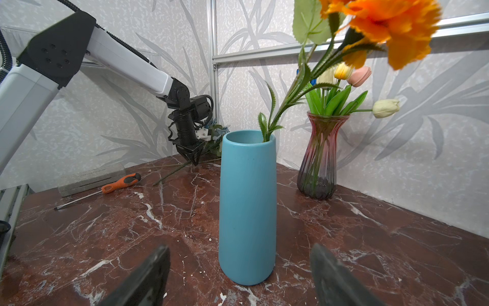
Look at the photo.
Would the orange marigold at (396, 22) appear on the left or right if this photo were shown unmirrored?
Right
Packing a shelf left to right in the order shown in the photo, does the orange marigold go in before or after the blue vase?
After
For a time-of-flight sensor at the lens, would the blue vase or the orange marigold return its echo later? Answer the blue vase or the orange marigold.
The blue vase
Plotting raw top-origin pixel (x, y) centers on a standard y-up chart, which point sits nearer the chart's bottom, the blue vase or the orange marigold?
The orange marigold
